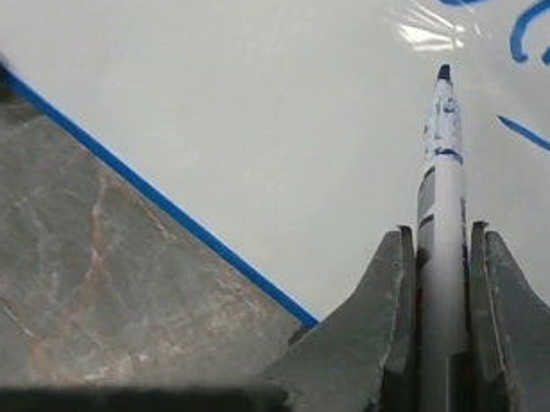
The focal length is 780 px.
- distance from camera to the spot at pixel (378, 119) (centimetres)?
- About 22.5 centimetres.
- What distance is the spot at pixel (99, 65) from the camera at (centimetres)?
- About 27.2 centimetres.
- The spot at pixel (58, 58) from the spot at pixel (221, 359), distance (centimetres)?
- About 13.1 centimetres.
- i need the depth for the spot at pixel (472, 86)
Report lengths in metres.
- About 0.201 metres.
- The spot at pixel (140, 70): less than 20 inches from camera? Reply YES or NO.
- YES.
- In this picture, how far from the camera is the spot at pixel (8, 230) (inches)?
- About 13.0 inches.
